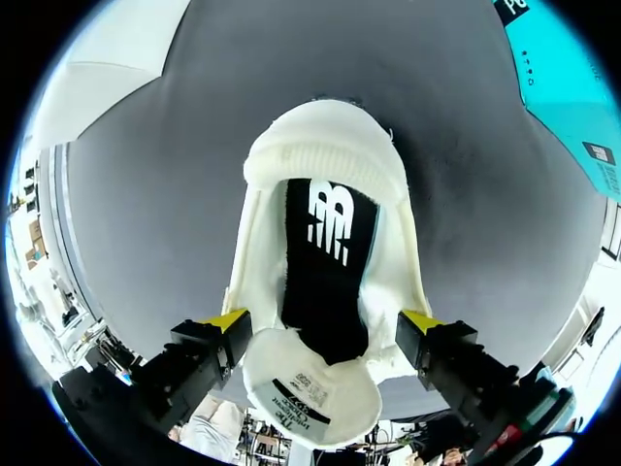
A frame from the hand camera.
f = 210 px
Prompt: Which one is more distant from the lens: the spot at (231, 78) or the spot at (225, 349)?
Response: the spot at (231, 78)

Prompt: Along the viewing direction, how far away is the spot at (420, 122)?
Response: 5.2 inches

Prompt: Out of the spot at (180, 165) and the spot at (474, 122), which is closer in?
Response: the spot at (474, 122)

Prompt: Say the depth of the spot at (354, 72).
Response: 4.7 inches

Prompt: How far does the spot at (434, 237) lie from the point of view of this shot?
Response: 6.6 inches

